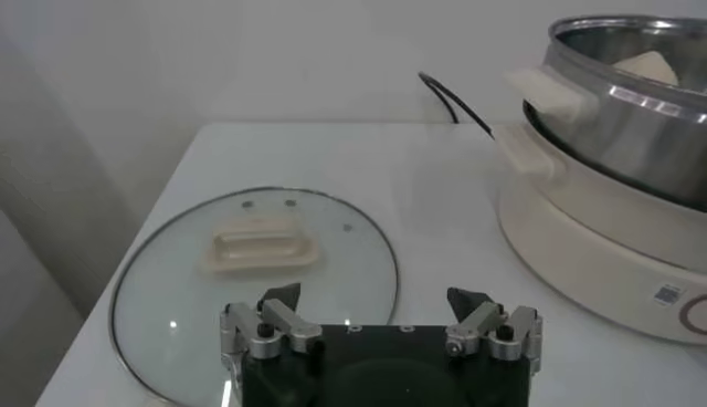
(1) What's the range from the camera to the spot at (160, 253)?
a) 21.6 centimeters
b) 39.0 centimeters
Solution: b
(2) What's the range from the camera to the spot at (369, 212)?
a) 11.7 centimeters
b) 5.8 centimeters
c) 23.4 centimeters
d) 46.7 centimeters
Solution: d
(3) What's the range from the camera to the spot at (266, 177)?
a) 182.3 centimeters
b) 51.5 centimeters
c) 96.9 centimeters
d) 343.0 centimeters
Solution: b
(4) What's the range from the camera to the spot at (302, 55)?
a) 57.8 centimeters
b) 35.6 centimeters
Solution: a
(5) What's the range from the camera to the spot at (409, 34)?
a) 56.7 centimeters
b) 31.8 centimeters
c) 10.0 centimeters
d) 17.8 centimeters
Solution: a
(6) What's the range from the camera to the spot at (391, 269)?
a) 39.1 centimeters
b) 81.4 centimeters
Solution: a
